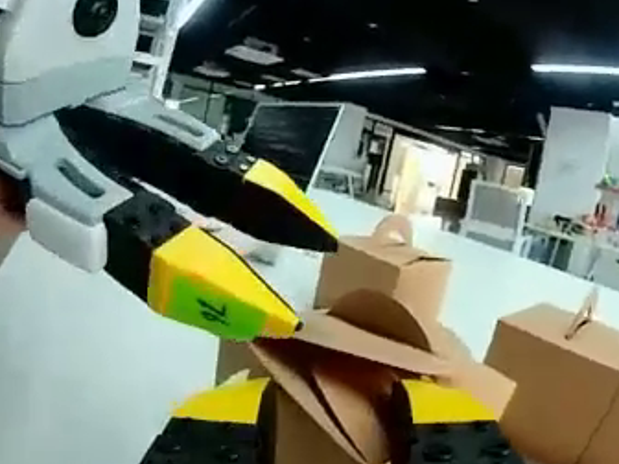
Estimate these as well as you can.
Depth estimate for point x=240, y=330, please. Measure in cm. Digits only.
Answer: 12
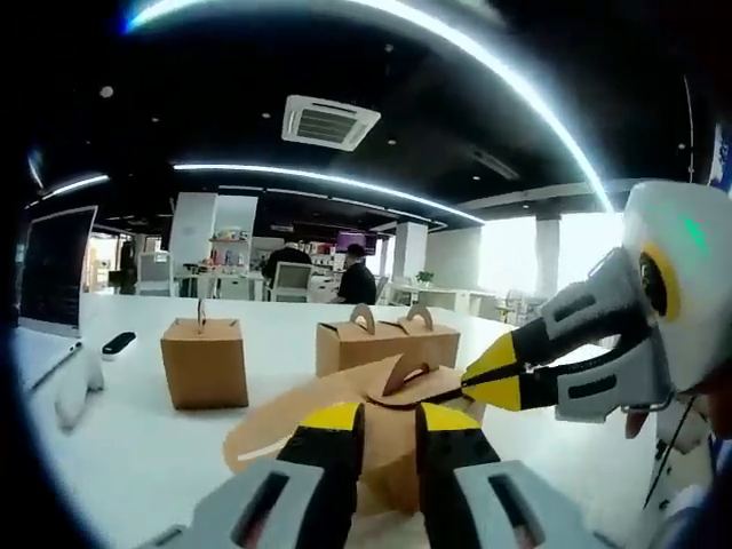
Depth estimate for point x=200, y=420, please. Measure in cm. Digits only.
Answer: 17
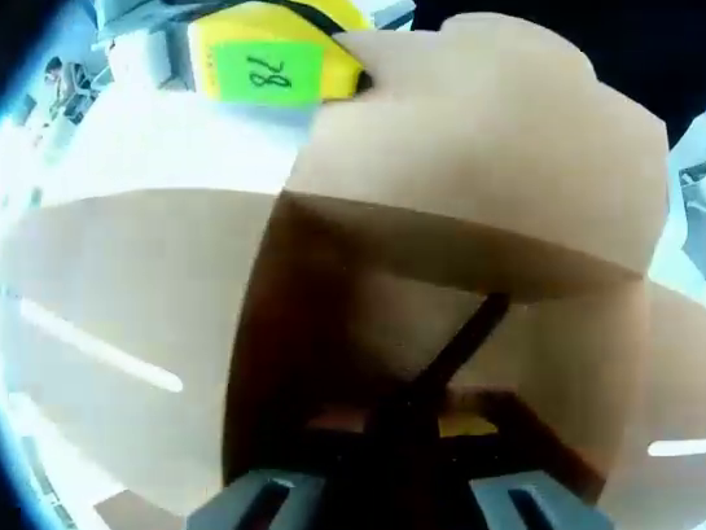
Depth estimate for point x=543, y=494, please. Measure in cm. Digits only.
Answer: 4
